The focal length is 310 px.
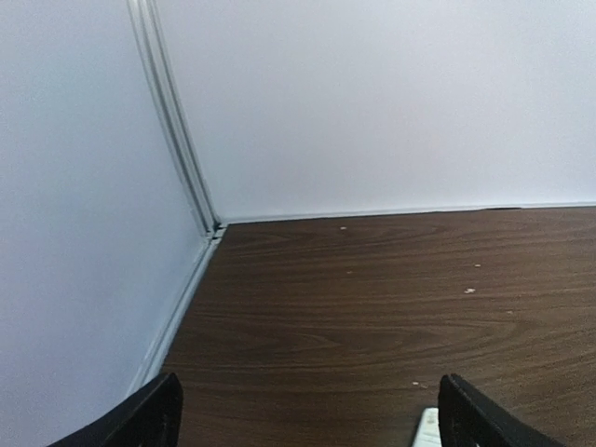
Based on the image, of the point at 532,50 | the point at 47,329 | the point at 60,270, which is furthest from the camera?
the point at 532,50

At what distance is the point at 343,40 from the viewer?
0.375 meters

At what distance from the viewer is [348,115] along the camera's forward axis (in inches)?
17.17

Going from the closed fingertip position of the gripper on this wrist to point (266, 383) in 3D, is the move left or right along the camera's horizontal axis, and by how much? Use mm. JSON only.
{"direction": "left", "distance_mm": 40}

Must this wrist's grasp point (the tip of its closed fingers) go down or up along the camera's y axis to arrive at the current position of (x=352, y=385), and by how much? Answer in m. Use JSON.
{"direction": "down", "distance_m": 0.091}

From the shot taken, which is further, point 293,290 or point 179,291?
point 179,291

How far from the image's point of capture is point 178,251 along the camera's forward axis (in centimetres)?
48.7

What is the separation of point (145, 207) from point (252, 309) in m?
0.216

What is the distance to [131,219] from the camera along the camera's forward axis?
379mm

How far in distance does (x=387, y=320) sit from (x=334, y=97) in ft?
1.021

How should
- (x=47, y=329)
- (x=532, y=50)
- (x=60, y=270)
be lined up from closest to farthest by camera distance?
(x=47, y=329) → (x=60, y=270) → (x=532, y=50)

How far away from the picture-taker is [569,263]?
1.078ft

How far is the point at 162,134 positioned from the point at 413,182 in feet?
1.361

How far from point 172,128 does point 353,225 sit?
332 mm

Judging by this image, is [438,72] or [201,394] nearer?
[201,394]

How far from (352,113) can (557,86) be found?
0.343 metres

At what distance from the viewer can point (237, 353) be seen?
321mm

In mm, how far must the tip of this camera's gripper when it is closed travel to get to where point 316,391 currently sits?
204

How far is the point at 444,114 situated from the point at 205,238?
0.447 meters

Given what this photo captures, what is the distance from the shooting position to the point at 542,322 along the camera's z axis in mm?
274

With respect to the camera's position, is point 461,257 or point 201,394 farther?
point 461,257

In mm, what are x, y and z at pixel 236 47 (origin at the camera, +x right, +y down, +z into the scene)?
(-101, -270, 394)

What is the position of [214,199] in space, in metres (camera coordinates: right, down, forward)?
(-0.165, -0.060, 0.551)

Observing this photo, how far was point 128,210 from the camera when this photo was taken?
372 mm

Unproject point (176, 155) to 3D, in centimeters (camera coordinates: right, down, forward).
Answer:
(-21.7, -13.0, 48.6)

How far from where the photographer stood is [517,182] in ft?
1.464

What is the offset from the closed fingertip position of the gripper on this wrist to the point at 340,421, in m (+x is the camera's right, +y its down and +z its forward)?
(0.030, 0.115, 0.151)
